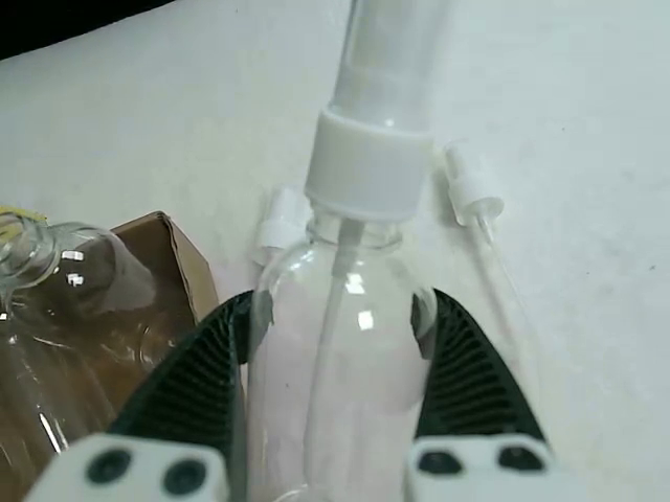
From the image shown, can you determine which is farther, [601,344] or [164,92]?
[164,92]

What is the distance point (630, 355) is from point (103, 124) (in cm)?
34.3

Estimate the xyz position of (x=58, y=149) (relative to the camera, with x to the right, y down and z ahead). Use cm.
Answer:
(-19.6, -7.0, 32.3)

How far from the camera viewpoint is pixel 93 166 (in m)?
0.310

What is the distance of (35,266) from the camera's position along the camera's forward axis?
0.467 feet

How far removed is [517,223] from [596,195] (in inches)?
1.70

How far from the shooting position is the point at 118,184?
0.300 m

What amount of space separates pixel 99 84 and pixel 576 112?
32.8 centimetres

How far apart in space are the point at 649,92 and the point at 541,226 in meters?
0.118

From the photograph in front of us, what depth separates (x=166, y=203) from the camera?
0.286m

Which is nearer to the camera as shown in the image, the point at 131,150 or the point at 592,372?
the point at 592,372

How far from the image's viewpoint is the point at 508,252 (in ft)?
0.776

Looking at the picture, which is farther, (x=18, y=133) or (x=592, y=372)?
(x=18, y=133)

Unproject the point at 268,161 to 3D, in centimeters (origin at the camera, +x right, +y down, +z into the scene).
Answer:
(-4.7, -5.5, 29.1)

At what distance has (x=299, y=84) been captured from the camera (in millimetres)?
322

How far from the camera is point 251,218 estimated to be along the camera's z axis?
271mm

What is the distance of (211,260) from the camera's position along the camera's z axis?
26.0 cm
